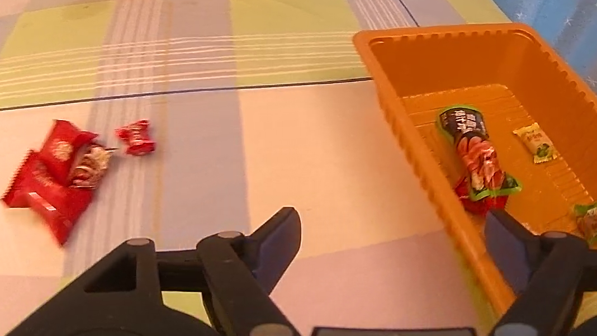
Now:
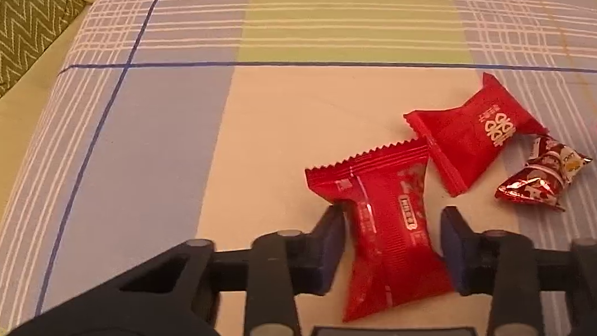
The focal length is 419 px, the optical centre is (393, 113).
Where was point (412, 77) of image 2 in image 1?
[53, 112]
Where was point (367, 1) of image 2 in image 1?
[52, 60]
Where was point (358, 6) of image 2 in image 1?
[45, 64]
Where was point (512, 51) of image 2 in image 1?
[124, 84]
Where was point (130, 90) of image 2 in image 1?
out of view
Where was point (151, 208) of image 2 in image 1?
out of view
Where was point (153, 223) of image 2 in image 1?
out of view
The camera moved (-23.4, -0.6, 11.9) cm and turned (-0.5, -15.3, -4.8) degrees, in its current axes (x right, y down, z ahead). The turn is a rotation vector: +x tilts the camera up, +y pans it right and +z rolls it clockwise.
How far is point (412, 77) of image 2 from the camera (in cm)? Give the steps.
Match in image 1: (53, 112)
Lens distortion: too large to triangulate
Depth: about 24.2 cm
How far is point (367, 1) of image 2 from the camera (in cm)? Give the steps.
Match in image 1: (52, 60)
Lens distortion: too large to triangulate
Depth: about 28.9 cm
